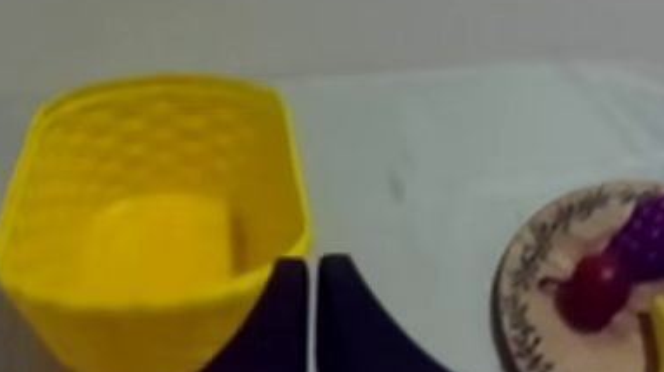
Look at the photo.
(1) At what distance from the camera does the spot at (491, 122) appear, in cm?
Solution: ~69.0 cm
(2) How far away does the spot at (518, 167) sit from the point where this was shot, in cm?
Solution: ~63.4 cm
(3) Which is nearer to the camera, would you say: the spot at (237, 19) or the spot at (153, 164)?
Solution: the spot at (153, 164)
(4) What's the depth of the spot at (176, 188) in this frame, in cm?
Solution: ~56.9 cm
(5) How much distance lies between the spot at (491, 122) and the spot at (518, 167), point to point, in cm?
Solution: ~7.6 cm
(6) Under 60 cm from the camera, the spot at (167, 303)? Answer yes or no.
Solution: yes
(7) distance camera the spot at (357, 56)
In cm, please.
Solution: ~74.5 cm
